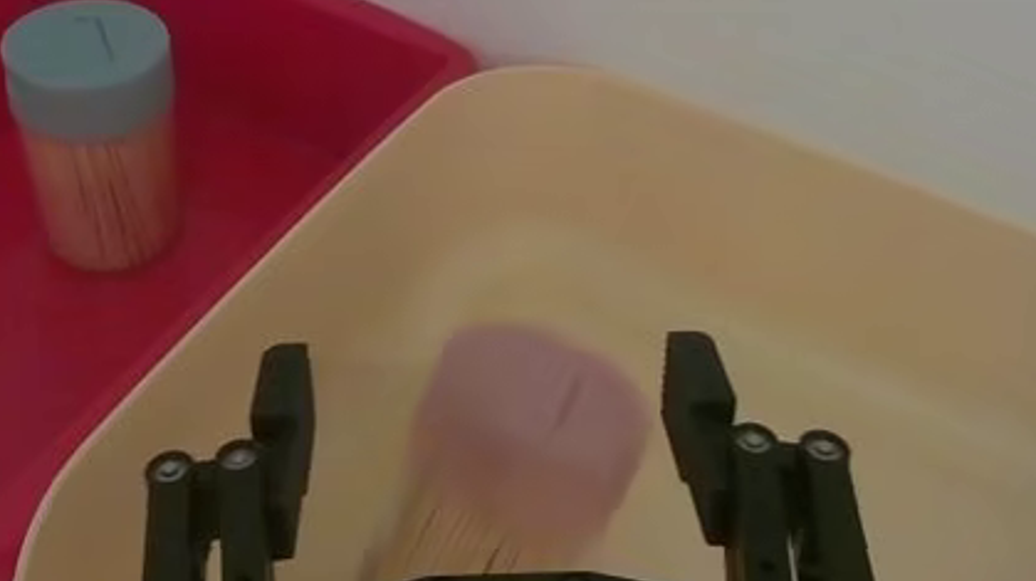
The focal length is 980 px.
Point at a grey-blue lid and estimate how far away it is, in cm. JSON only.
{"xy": [87, 65], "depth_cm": 28.9}
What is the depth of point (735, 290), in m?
0.34
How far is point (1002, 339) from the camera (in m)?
0.30
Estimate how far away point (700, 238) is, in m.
0.34
